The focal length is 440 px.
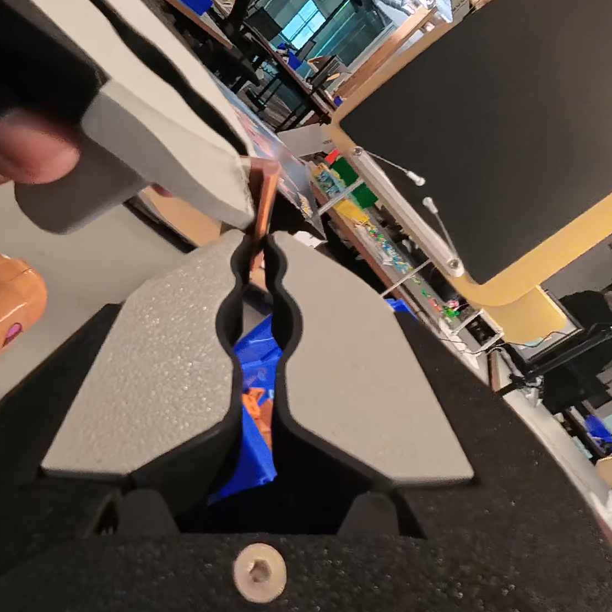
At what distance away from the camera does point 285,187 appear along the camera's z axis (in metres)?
0.509

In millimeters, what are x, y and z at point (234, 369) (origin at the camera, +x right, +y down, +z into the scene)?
(-14, 11, 81)

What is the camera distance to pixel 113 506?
6.1 cm

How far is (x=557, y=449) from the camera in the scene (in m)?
1.840

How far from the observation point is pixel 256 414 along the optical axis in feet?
1.044

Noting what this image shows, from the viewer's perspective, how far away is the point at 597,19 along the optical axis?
596 mm

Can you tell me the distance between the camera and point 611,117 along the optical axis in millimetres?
572

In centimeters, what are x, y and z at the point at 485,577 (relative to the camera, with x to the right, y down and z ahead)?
(1.9, 3.0, 5.6)

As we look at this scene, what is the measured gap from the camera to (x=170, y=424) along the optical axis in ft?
0.230

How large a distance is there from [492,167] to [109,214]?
1.529ft

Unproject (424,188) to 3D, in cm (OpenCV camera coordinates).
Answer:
(14.8, -15.5, 58.1)

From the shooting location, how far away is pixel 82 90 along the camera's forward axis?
0.093 m

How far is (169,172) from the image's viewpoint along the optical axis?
0.363 ft
